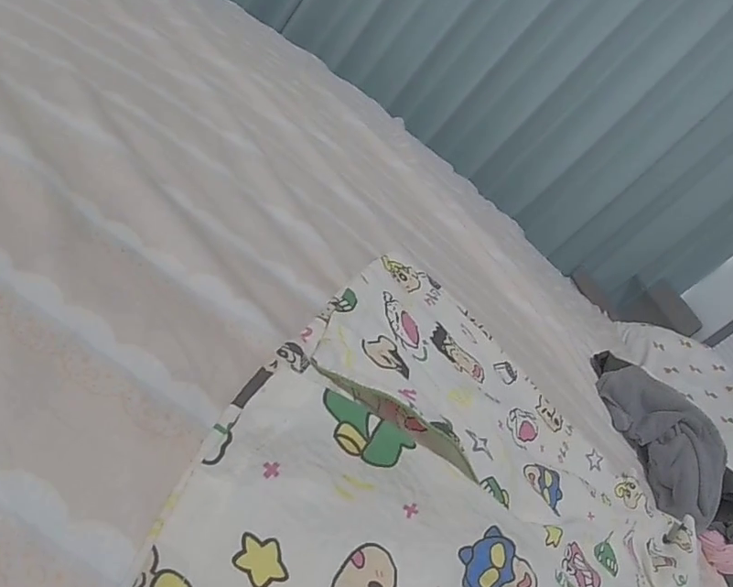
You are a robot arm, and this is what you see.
Where along the depth axis is the surface at [598, 128], counting from the camera? Answer in mm. Tell me briefly. Answer: That's 1549 millimetres.
Where along the depth axis is the surface at [564, 396], counting from the camera? Answer in mm. Tell me briefly. Answer: That's 579 millimetres.
Where along the depth axis is the surface at [563, 159], counting from the camera? Answer in mm. Tell me briefly. Answer: That's 1605 millimetres.
